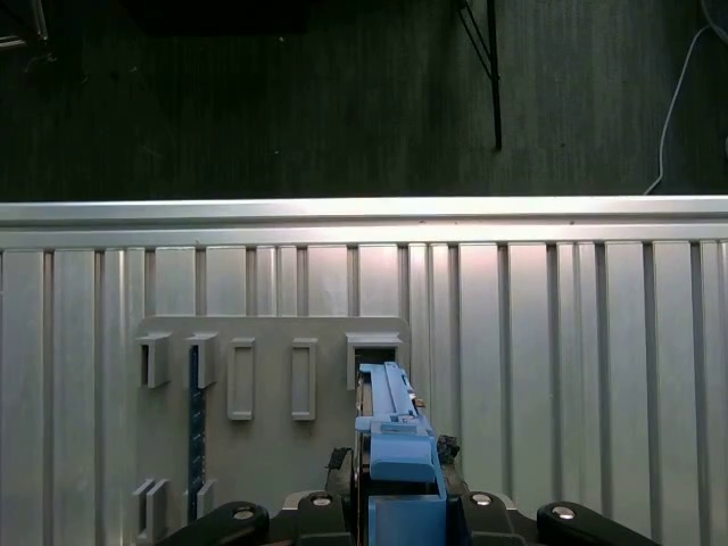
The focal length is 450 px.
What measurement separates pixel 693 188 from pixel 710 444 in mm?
1106

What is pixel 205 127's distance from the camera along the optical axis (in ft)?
3.824

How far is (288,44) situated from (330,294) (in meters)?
1.049

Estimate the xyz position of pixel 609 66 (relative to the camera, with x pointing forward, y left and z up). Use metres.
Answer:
(1.201, -0.664, 0.574)

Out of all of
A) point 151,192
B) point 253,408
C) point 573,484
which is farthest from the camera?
point 151,192

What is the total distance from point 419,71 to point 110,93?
0.808m

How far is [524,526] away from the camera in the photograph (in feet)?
0.366

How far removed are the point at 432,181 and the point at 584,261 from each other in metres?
0.848

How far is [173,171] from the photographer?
3.812 feet

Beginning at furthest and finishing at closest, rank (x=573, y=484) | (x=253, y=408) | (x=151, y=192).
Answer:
1. (x=151, y=192)
2. (x=573, y=484)
3. (x=253, y=408)

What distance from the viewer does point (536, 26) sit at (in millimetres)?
1196

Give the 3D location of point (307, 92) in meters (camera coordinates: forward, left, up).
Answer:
(1.172, 0.143, 0.487)

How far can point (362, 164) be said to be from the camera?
46.01 inches

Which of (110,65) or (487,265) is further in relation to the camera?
(110,65)

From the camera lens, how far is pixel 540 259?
358 mm

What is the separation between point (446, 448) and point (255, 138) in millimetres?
1138

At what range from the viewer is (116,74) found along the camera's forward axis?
1.165 metres

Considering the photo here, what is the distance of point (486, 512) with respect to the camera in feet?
0.356

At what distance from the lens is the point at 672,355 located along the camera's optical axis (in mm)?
359

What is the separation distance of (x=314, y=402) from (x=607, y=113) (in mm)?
1229

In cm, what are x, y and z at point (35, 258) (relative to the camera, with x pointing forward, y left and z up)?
(34.6, 25.3, 1.6)

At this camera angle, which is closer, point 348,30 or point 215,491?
point 215,491

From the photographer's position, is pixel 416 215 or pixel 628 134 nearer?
pixel 416 215
